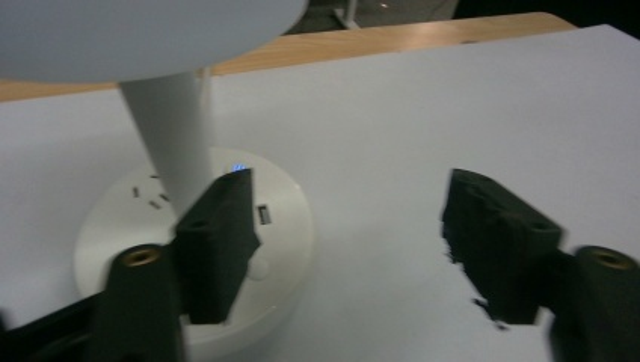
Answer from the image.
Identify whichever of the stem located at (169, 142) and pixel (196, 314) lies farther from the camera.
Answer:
stem located at (169, 142)
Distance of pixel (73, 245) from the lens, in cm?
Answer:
18.5
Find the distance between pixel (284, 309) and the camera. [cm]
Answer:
15.3
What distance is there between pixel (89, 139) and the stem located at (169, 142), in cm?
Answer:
17.0
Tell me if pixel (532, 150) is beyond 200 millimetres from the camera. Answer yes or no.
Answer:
yes
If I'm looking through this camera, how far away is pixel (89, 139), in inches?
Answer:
9.2
